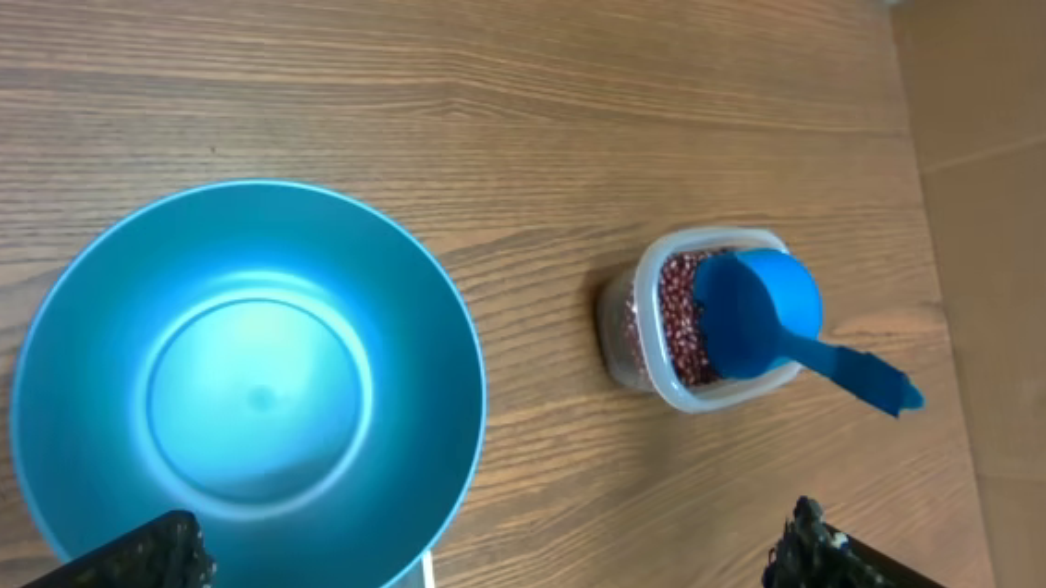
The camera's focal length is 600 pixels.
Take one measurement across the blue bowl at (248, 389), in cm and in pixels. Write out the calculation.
Real size: about 16.5 cm
Edge pixels: (47, 299), (458, 502)
Size in the image = sqrt((458 - 47)^2 + (502 - 299)^2) = 458 px
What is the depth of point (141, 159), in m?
0.295
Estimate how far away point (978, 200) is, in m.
0.695
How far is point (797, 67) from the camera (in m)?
0.615
